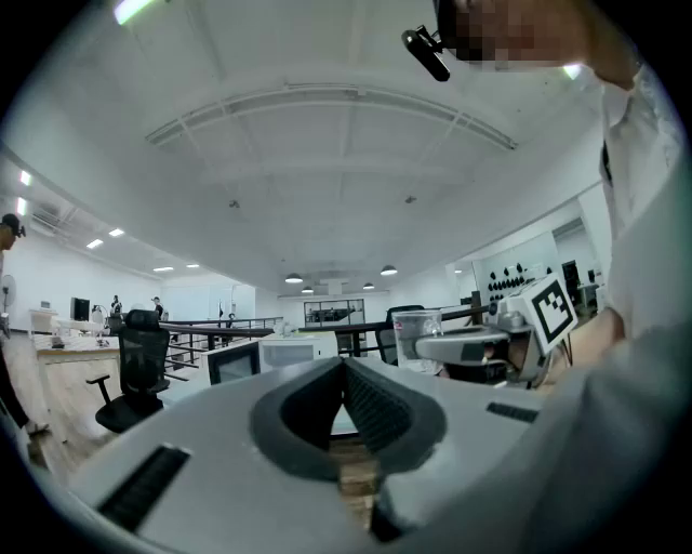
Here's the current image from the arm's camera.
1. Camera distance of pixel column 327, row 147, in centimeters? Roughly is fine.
223 cm.
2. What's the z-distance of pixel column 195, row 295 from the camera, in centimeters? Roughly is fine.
477 cm.
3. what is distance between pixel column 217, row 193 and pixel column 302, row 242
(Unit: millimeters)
2938 mm.
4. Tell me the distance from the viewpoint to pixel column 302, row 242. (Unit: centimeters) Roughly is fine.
523 cm.
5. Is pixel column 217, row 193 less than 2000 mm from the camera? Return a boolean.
False
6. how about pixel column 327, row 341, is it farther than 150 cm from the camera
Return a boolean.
False
